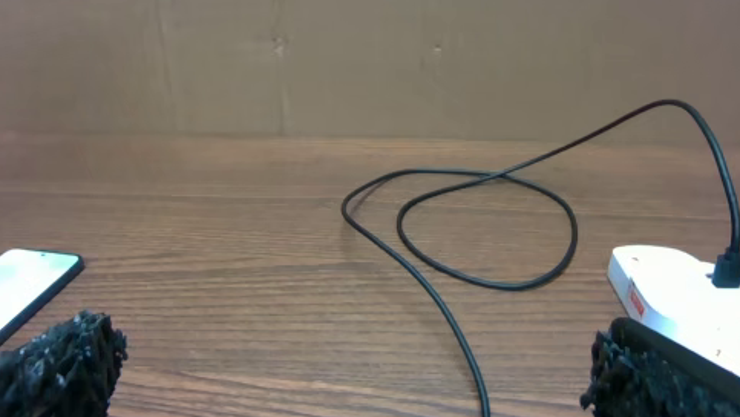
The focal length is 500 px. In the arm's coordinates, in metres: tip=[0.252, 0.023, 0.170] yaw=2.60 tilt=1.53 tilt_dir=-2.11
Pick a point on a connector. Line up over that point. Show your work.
Connector: at (730, 267)
Going straight down, the gripper lands: below the picture
Gap right in the picture ≈ 0.203 m
Gap up in the picture ≈ 0.153 m
Picture right, in the arm's axes = (cos(yaw), sin(yaw)) = (cos(2.60), sin(2.60)) = (-0.857, 0.516)
Picture up, in the arm's axes = (-sin(yaw), cos(yaw)) = (-0.516, -0.857)
Move = gap right · picture right + gap up · picture up = 0.203 · (-0.857, 0.516) + 0.153 · (-0.516, -0.857) = (-0.253, -0.026) m
Target = tip + move = (0.252, 0.023) + (-0.253, -0.026) = (-0.001, -0.003) m
Distance to move = √((-0.253)² + (-0.026)²) = 0.254 m
Lined up before moving (within 0.02 m)? 0.254 ≥ 0.02, so no
